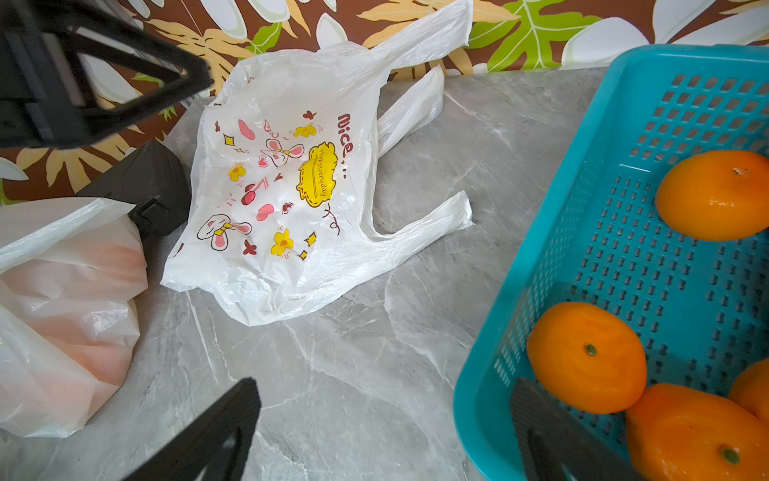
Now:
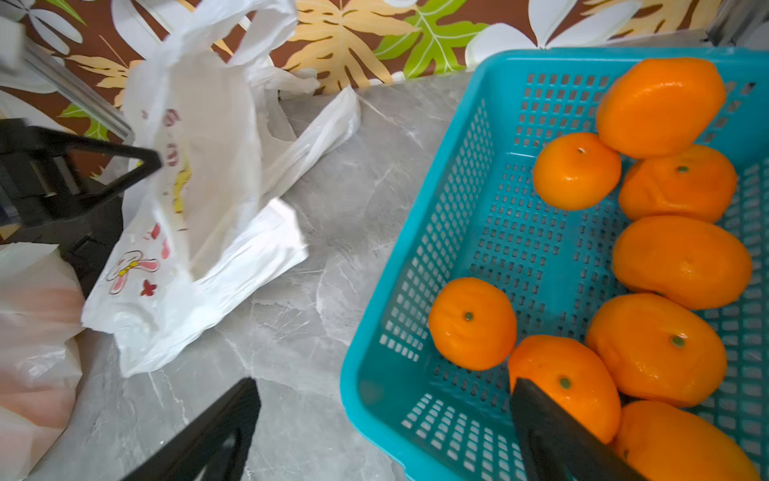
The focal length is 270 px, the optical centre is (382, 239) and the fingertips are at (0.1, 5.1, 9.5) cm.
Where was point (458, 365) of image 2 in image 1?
[567, 403]
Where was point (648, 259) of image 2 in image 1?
out of view
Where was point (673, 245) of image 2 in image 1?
out of view
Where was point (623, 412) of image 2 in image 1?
out of view
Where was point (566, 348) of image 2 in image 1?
[726, 410]
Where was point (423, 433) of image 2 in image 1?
out of view
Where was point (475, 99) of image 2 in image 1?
[611, 98]
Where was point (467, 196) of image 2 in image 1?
[579, 209]
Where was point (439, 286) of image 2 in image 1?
[540, 307]
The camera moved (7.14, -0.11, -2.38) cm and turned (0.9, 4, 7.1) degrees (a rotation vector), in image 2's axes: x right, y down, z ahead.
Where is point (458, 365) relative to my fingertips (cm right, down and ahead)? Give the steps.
Match in image 1: (567, 403)
Lens distortion: small
Corrected for the turn = (567, 403) rotated by (-0.9, -4, -7.1) degrees = (560, 379)
Parallax in x = 560 - 458 = 102 px
Pixels from centre = 560 - 382 = 178 px
Depth = (focal length * move right - pixels from centre * move ahead) / parallax = (270 * 7.14 - 178 * (-2.38)) / 102 = (1927.8 - (-423.64)) / 102 = 2351.44 / 102 = 23.1 cm
Right of the camera ≈ 6.4 cm
Down from the camera ≈ 9.9 cm
Offset = (right, down, depth) - fingertips = (6.4, 9.9, 23.1) - (0.1, 5.1, 9.5) = (6.3, 4.8, 13.6) cm
Between the fingers? no
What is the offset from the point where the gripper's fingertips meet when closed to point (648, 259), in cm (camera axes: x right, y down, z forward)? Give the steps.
Match in image 1: out of view, so can't triangulate
Depth ≈ 20.8 cm
Right of the camera = (x - centre x) * depth / focal length = (648 - 382) * 20.8 / 270 = 20.5 cm
Down from the camera = (y - centre y) * depth / focal length = (259 - 239) * 20.8 / 270 = 1.5 cm
Offset = (right, down, depth) - fingertips = (20.5, 1.5, 20.8) - (0.1, 5.1, 9.5) = (20.4, -3.6, 11.3) cm
Between the fingers? no
